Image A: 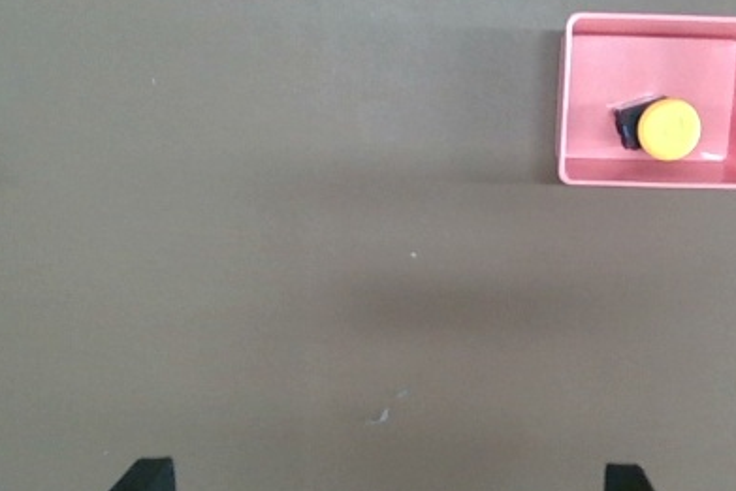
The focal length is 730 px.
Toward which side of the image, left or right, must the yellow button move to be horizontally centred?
Left

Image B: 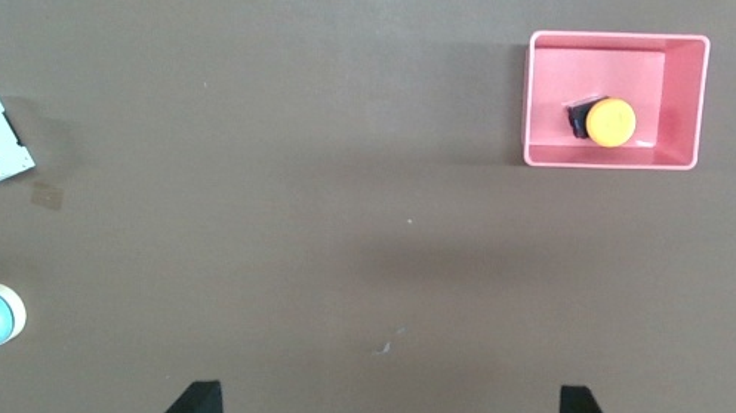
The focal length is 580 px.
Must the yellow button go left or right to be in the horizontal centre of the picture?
Left

